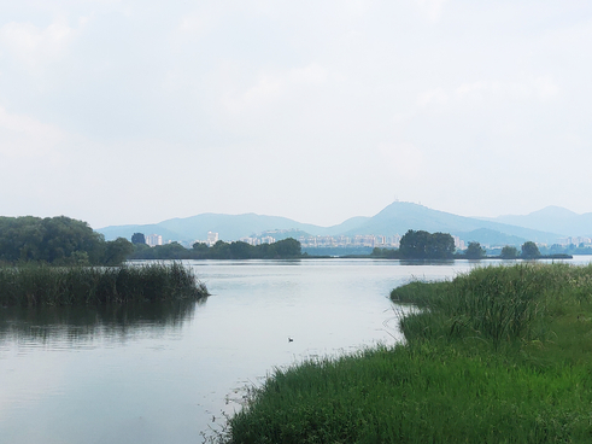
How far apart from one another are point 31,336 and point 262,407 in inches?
539

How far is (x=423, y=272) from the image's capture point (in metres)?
69.9

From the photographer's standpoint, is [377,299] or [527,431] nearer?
[527,431]

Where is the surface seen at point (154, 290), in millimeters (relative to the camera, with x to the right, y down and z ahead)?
(-7132, 3504, 33625)

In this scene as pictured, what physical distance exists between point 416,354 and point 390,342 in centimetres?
575

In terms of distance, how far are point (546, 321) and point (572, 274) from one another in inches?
524

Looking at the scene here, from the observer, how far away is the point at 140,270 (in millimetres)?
33452

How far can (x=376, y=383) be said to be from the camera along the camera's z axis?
9.97 metres

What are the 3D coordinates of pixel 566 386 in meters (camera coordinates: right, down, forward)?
(3.79, 2.32, 9.25)

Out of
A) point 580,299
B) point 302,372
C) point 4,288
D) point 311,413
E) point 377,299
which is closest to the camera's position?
point 311,413

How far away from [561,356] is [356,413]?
4818 mm

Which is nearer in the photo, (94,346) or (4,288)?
(94,346)

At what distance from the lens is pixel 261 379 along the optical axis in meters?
14.4

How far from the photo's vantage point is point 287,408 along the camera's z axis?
951 cm

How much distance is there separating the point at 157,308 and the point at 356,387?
73.9 feet

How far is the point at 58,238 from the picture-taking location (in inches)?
2640

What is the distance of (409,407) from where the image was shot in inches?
345

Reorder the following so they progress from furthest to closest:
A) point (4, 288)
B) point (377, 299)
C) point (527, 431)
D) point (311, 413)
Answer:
point (377, 299), point (4, 288), point (311, 413), point (527, 431)

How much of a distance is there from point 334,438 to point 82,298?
81.7 ft

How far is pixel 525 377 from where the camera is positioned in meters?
9.64

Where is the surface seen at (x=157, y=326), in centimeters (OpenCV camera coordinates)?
(-505, 385, 2423)

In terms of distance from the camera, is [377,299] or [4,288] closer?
[4,288]

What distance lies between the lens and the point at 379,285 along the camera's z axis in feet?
163
